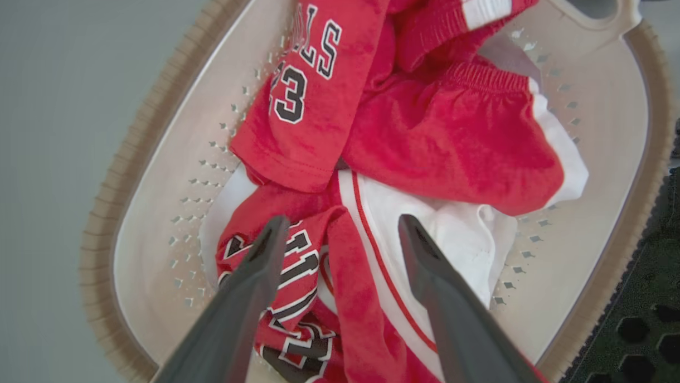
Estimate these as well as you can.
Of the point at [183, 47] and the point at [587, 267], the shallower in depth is the point at [183, 47].
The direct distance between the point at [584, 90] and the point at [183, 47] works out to 23.8 centimetres.
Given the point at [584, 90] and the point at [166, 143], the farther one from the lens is the point at [584, 90].
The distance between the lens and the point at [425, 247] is 8.6 centimetres.
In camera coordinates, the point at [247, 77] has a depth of 15.9 centimetres.
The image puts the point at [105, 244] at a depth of 11.4 centimetres.
